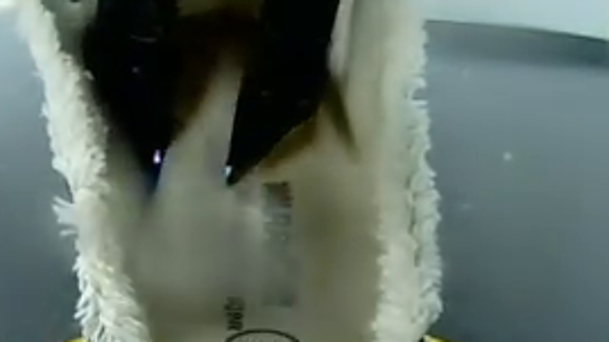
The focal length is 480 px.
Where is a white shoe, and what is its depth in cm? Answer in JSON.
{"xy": [254, 315], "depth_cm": 11.6}
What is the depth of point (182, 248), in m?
0.130
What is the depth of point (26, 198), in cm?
16.9
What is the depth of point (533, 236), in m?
0.167
